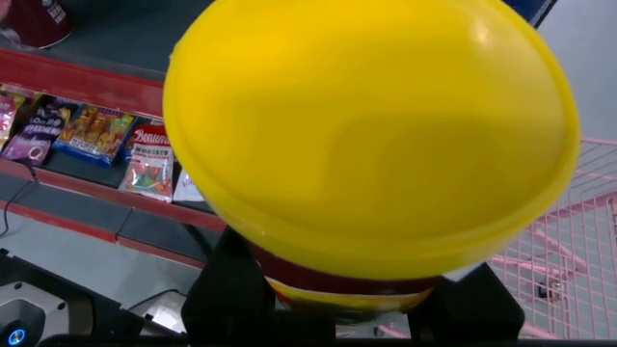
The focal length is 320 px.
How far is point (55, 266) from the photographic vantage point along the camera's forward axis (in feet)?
3.603

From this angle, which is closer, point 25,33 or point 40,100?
point 25,33

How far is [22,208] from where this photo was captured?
3.683 ft

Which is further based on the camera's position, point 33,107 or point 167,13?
point 33,107

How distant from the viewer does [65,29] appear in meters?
0.318

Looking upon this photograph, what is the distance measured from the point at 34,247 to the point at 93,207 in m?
0.257

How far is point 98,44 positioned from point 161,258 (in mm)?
926

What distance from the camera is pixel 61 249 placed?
1.114m

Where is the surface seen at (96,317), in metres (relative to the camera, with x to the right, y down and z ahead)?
(-0.226, 0.151, 0.340)

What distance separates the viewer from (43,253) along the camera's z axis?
111.0 centimetres

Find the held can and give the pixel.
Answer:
(371,135)

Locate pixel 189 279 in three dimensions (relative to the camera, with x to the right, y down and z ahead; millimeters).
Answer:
(-399, 346, 1071)

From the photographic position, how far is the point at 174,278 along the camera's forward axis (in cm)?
107.1

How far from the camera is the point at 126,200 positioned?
0.708 m

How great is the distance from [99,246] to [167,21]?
3.456ft

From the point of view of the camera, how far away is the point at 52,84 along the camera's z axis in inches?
12.55

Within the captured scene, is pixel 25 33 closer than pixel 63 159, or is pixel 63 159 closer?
pixel 25 33

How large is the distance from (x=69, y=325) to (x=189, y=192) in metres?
0.376
